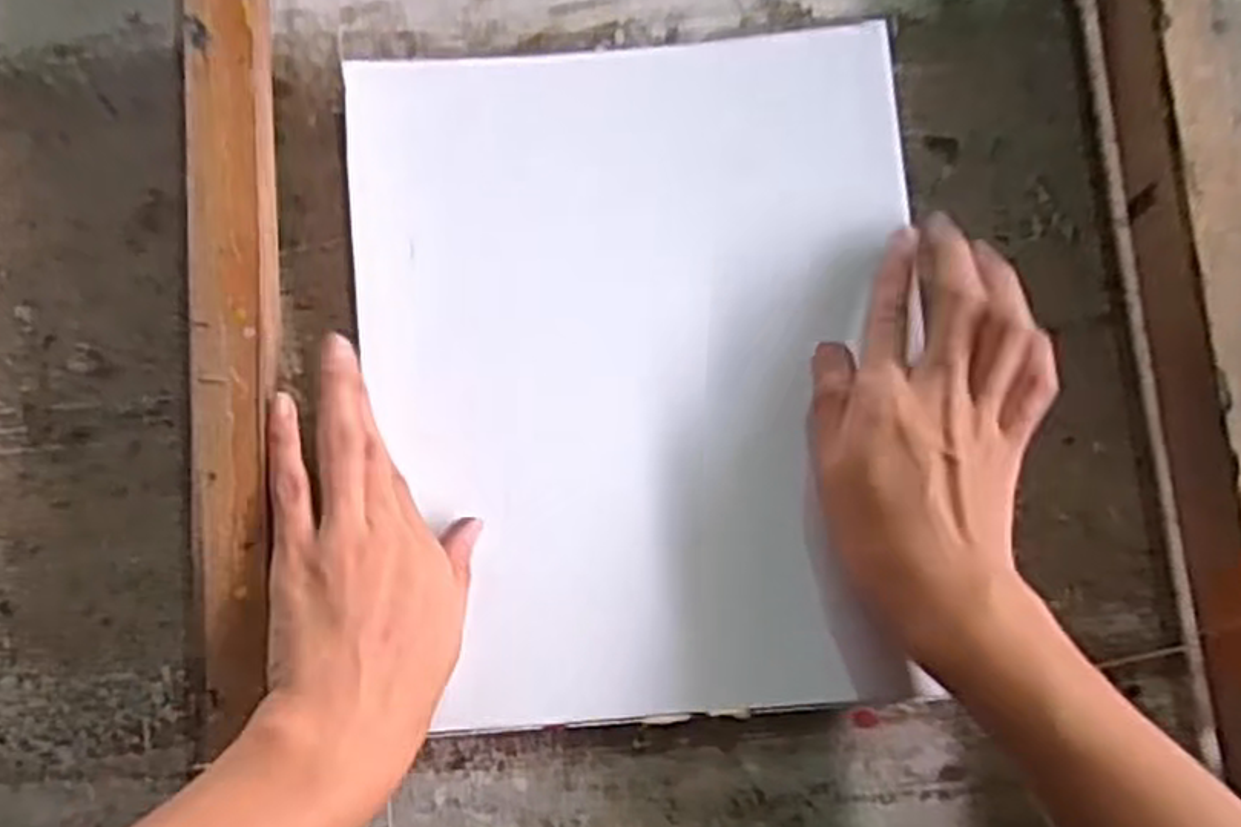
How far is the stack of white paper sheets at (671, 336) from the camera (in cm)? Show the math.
Opposite edges: (645, 46), (645, 722)
Physical span ≈ 26.8 cm
Span in the image = 722 - 46 = 676 px
Focal length ≈ 1080 px
Distance from the camera = focal length * physical span / span in the image = 1080 * 26.8 / 676 = 42.8 cm
